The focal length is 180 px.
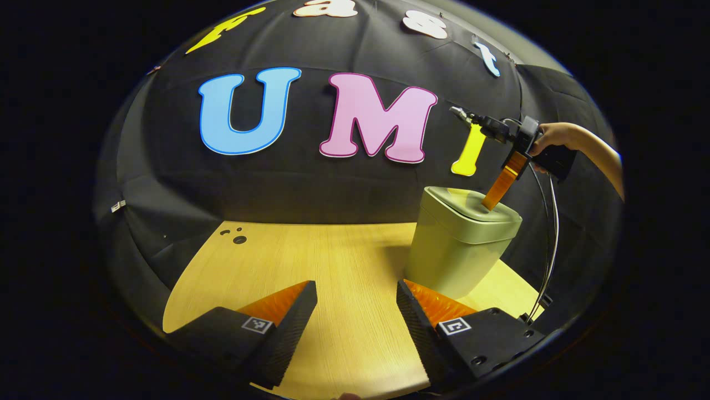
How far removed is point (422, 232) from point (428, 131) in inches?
15.14

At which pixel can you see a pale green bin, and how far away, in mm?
(457, 253), 283 mm

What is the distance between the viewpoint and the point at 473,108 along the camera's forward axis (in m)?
0.485

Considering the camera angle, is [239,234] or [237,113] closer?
[237,113]

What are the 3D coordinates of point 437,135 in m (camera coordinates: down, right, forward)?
(-0.276, 0.280, 0.530)

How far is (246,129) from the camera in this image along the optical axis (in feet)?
1.279

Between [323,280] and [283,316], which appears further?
[323,280]

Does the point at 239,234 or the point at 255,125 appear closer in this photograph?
the point at 255,125

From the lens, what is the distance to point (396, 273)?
0.481 meters

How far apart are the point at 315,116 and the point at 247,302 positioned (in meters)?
0.580

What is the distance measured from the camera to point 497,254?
0.969 feet

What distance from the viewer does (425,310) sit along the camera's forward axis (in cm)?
9.1

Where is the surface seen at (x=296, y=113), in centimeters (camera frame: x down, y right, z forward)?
(-29.1, -16.8, 41.4)

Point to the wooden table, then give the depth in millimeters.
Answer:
[333, 261], 509 millimeters

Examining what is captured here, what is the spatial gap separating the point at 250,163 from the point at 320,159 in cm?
22.4

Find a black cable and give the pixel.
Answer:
(547, 239)

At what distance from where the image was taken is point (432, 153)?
564 mm

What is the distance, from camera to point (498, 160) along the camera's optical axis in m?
0.631

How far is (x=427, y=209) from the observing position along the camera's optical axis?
0.383 m

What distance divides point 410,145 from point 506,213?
1.245ft
